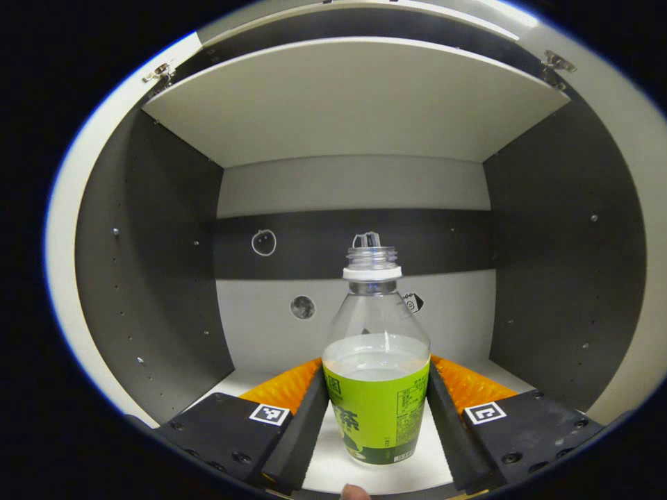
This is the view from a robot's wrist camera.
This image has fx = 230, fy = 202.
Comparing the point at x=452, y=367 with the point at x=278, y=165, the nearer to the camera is the point at x=452, y=367.
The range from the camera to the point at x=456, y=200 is 328 millimeters.
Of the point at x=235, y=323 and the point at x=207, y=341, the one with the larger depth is the point at x=235, y=323.
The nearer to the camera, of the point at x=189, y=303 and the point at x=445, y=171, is the point at x=189, y=303.
